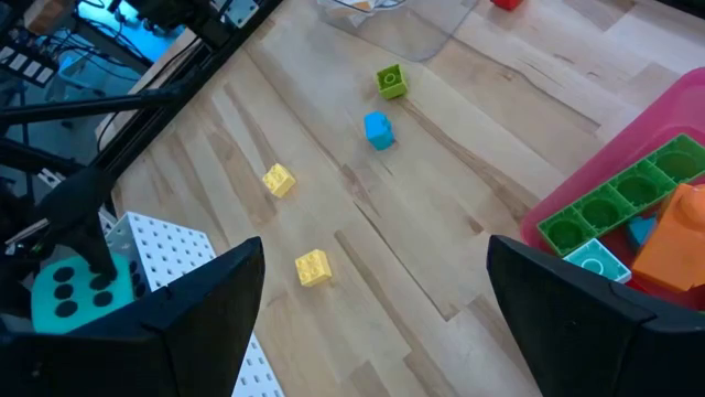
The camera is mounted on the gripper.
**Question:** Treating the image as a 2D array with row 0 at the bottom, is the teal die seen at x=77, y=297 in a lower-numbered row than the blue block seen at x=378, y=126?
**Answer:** yes

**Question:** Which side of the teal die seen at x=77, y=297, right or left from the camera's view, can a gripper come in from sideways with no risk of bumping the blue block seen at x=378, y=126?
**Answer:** left

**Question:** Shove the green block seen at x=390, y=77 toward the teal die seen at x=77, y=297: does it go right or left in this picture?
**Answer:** left

